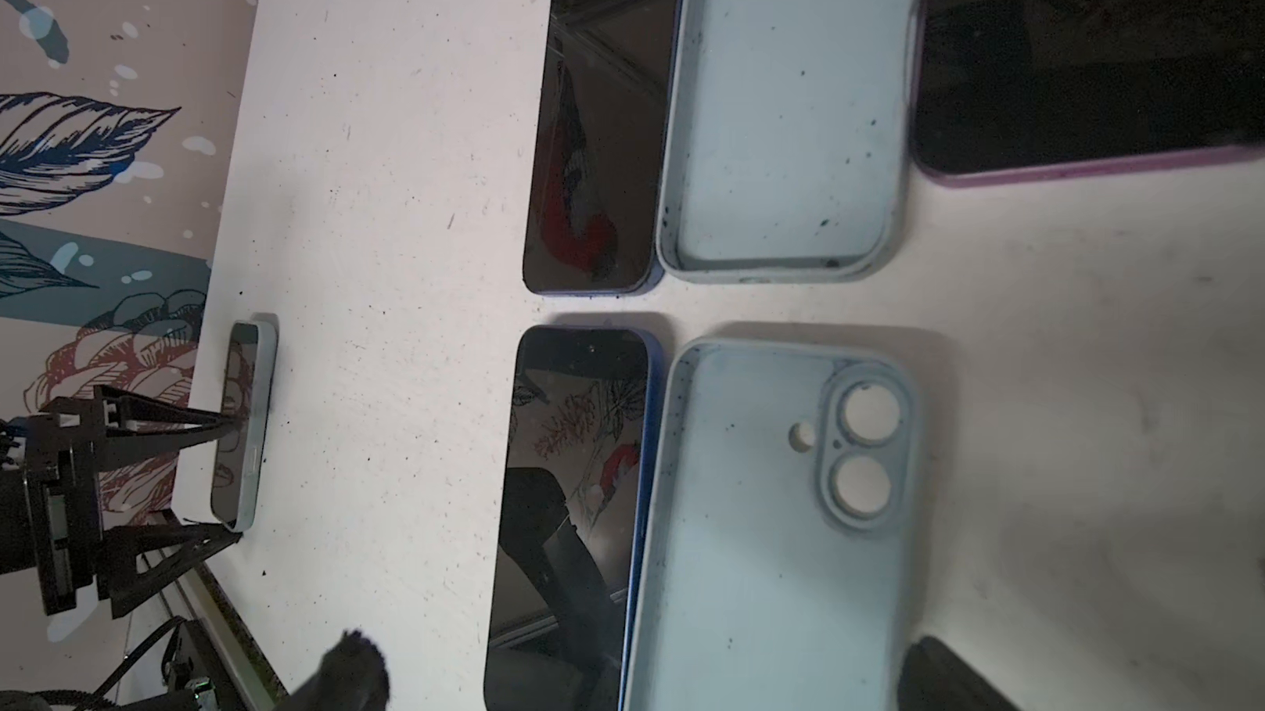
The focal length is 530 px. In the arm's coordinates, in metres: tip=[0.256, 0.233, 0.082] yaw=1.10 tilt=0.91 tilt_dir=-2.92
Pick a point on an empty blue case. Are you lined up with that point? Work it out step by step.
Empty blue case: pixel (775, 592)
Spot straight below the gripper: (793, 595)
Error right in the image ≈ -0.005 m
Error up in the image ≈ 0.000 m
Image right, in the arm's axes = (cos(yaw), sin(yaw)) = (cos(1.10), sin(1.10)) = (0.454, 0.891)
Image up, in the arm's axes = (-sin(yaw), cos(yaw)) = (-0.891, 0.454)
Move = error right × image right + error up × image up = -0.005 × (0.454, 0.891) + 0.000 × (-0.891, 0.454) = (-0.002, -0.004) m
New position = tip + move = (0.256, 0.233) + (-0.002, -0.004) = (0.254, 0.229) m
Distance to move = √((-0.002)² + (-0.004)²) = 0.004 m
Lined up (within 0.02 m)? 0.004 < 0.02, so yes
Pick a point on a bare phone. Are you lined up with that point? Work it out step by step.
Bare phone: pixel (572, 551)
Spot straight below the gripper: (793, 595)
Error right in the image ≈ -0.079 m
Error up in the image ≈ 0.005 m
Image right, in the arm's axes = (cos(yaw), sin(yaw)) = (cos(1.10), sin(1.10)) = (0.454, 0.891)
Image up, in the arm's axes = (-sin(yaw), cos(yaw)) = (-0.891, 0.454)
Move = error right × image right + error up × image up = -0.079 × (0.454, 0.891) + 0.005 × (-0.891, 0.454) = (-0.040, -0.068) m
New position = tip + move = (0.256, 0.233) + (-0.040, -0.068) = (0.216, 0.165) m
Distance to move = √((-0.040)² + (-0.068)²) = 0.079 m
Lined up (within 0.02 m)? 0.079 ≥ 0.02, so no
